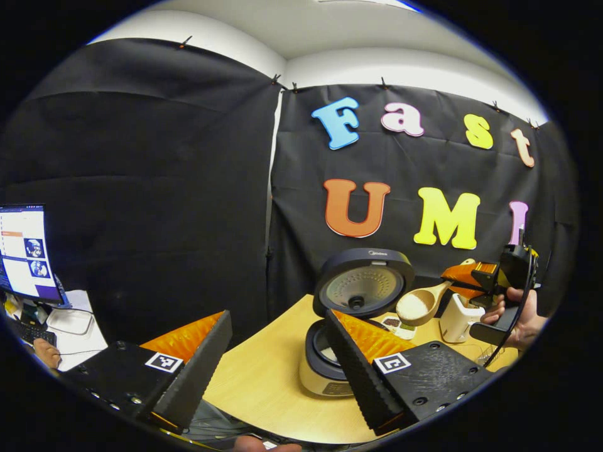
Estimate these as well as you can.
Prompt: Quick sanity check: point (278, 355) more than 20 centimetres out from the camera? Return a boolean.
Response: True

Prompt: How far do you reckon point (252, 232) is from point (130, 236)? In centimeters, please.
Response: 60.0 centimetres

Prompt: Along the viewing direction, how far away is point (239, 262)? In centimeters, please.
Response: 94.6 centimetres

